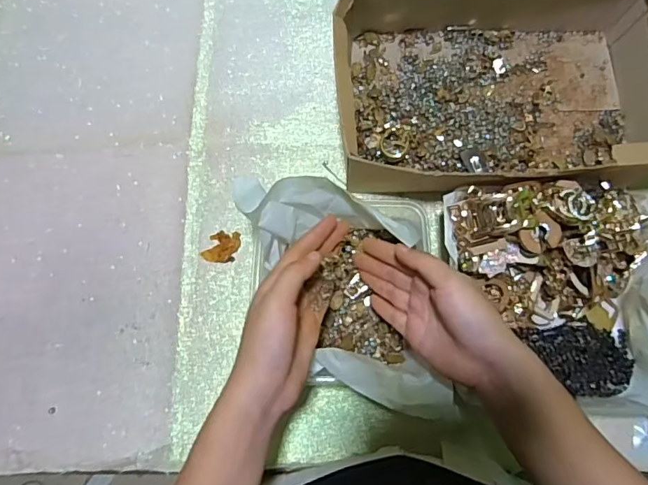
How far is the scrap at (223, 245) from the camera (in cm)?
51.8
